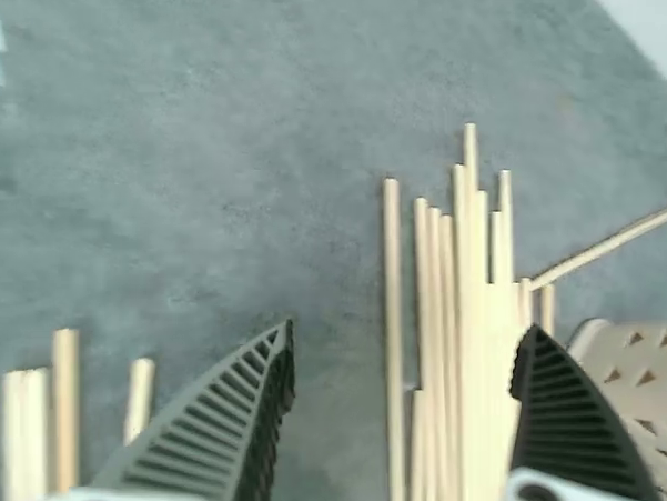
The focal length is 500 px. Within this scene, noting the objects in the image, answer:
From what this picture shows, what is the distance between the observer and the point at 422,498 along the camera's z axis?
8.62 inches

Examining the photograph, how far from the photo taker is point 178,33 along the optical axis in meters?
0.203

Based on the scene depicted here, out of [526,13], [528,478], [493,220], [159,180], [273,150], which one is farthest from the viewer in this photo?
[526,13]

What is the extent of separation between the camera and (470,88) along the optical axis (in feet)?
0.902

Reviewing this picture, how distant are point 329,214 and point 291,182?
22 millimetres

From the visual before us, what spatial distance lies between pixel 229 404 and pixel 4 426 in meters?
0.106

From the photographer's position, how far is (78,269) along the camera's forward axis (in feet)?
0.569

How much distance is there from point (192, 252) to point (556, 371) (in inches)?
5.30

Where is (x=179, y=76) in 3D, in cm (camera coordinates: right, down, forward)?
(-6.1, -6.9, 20.0)

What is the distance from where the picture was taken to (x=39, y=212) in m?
0.170

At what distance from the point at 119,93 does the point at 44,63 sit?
1.00 inches

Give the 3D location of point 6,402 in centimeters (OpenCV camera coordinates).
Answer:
(-10.4, 4.8, 15.9)

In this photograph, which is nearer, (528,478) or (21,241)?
(528,478)

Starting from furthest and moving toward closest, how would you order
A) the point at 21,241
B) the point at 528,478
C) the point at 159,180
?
the point at 159,180, the point at 21,241, the point at 528,478

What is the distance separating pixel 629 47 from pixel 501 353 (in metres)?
0.254

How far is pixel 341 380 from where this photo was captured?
0.697 feet

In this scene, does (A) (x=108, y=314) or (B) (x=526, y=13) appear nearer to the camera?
(A) (x=108, y=314)

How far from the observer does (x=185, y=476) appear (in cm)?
8.0

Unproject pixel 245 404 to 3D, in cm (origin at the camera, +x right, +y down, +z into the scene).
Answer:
(-1.7, 3.0, 9.7)

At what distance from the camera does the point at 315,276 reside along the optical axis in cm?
21.4

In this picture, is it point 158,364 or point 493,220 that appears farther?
point 493,220

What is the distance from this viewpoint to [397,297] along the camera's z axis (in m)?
0.230

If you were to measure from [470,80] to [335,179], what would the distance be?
107 millimetres
